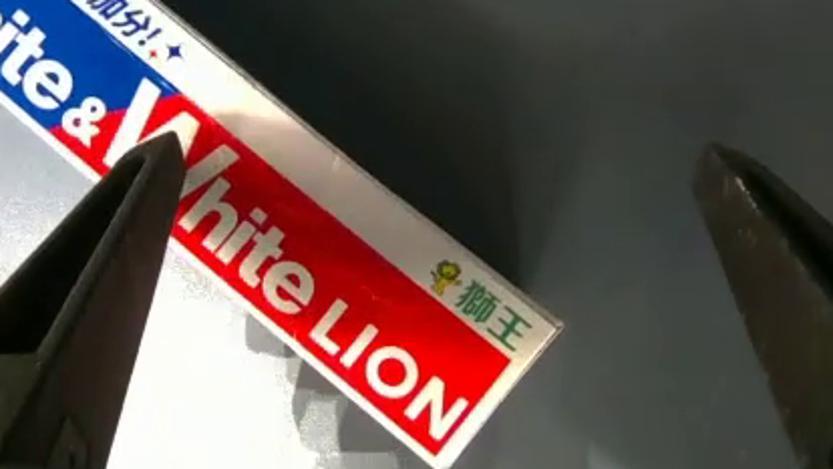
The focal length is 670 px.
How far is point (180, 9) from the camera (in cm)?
18.8
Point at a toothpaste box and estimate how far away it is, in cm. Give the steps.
Location: (421, 333)
Opposite edges: (79, 170), (192, 31)
Size in the image = √((192 - 79)² + (170 - 31)²) = 179 px
Real size ≈ 3.6 cm
Distance from the camera = focal length × real size / size in the image = 670 × 3.6 / 179 = 13.5 cm
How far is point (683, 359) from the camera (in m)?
0.174
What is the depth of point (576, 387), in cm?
17.1
